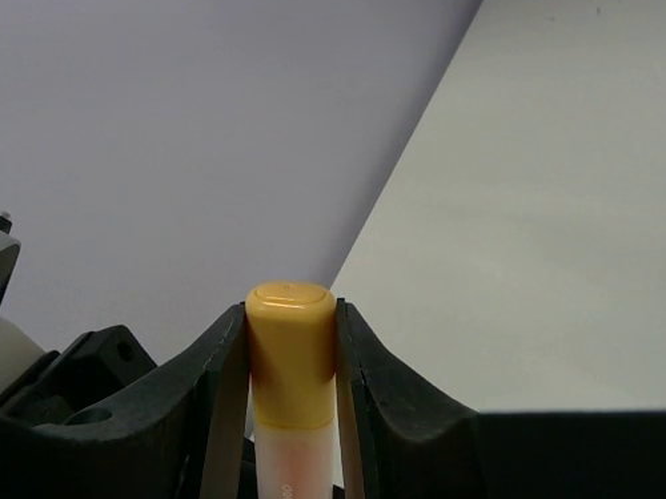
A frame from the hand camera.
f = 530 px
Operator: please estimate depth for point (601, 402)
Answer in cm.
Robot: Around 31.9 cm.
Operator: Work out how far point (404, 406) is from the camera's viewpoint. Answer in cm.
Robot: It's roughly 8.0 cm from the lens.
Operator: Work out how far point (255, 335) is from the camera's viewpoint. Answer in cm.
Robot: 13.9 cm, roughly.
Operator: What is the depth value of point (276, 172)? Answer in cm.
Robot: Maybe 58.3 cm.
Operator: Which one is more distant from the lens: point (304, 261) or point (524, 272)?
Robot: I'd go with point (304, 261).
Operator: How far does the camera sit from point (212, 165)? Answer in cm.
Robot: Roughly 54.8 cm.
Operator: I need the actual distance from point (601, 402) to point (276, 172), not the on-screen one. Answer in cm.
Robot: Approximately 38.9 cm.
